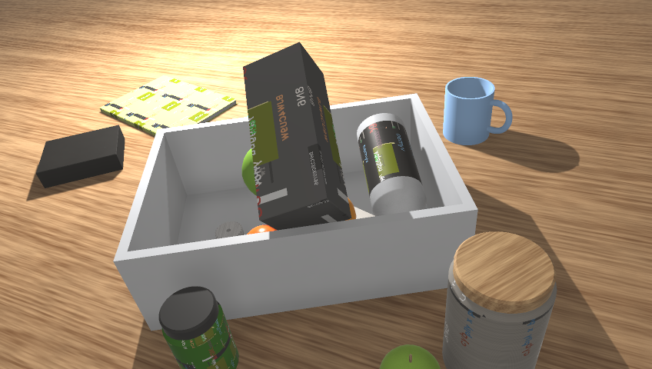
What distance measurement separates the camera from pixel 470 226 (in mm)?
519

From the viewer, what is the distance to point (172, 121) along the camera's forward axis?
37.19 inches

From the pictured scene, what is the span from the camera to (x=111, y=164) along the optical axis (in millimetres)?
836

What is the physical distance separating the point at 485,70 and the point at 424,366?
72.3 centimetres

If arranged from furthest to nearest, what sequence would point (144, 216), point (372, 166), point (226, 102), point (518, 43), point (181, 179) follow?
1. point (518, 43)
2. point (226, 102)
3. point (181, 179)
4. point (372, 166)
5. point (144, 216)

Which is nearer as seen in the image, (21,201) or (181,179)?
(181,179)

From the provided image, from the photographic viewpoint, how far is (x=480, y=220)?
662 mm

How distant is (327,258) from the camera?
0.528m

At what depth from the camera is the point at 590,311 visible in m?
0.534

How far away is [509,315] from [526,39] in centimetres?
87.8

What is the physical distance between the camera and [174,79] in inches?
43.18

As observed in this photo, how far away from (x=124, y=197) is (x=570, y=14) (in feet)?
3.557

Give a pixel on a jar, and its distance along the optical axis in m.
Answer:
[497, 303], 0.385 m

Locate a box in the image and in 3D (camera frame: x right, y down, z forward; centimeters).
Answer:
(81, 156), at (-41.8, -4.8, 83.4)

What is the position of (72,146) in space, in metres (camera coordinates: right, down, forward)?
(-0.449, -0.067, 0.863)

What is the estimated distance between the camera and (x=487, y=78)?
3.184 feet

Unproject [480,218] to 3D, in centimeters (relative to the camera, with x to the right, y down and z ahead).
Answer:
(21.1, 4.7, 66.4)

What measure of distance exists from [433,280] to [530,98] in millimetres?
492

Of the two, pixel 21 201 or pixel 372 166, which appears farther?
pixel 21 201
